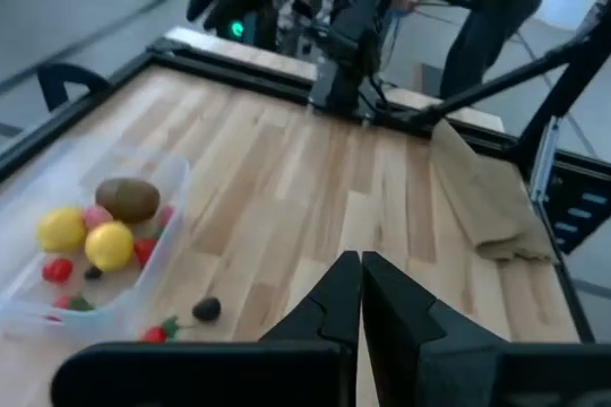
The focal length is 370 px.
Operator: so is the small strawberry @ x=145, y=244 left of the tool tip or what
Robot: Yes
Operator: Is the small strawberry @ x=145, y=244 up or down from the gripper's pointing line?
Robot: Down
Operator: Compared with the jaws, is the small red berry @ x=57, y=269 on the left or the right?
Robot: Left
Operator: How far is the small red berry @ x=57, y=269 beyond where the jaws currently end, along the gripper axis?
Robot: Around 21 centimeters
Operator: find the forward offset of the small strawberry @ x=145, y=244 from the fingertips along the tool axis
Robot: Around 25 centimeters
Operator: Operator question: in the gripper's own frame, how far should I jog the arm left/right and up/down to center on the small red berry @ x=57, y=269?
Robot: 27 centimeters left and 12 centimeters down
